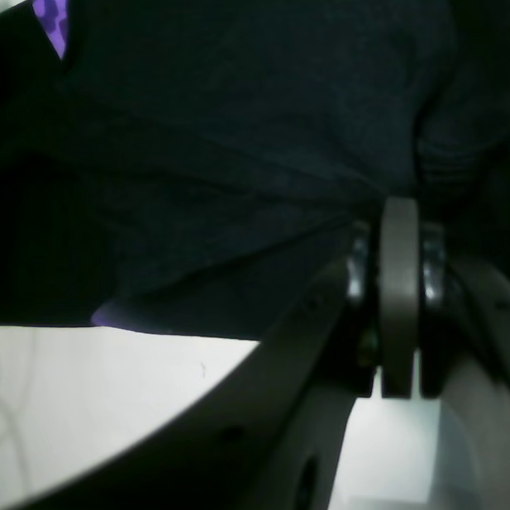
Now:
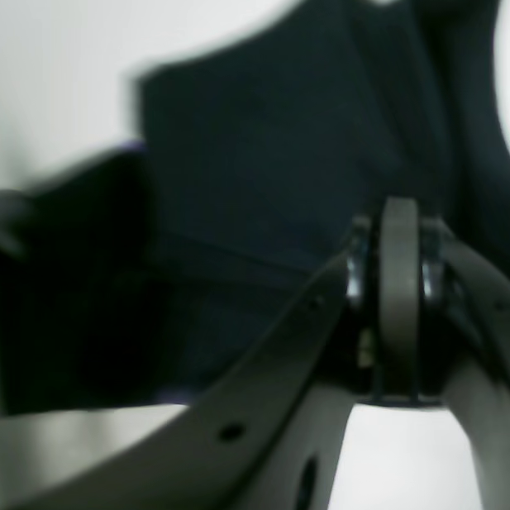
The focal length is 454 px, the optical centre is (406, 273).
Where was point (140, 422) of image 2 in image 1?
[80, 344]
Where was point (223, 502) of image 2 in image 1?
on the gripper
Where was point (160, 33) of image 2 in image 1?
out of view
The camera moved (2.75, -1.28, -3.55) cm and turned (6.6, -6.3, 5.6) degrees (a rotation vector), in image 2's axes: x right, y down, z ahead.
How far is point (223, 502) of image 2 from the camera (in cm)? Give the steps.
In image 1: it moves with the camera, so can't triangulate
Depth: about 4.7 cm
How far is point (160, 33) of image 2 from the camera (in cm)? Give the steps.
In image 1: out of view, so can't triangulate
Depth: about 27.2 cm
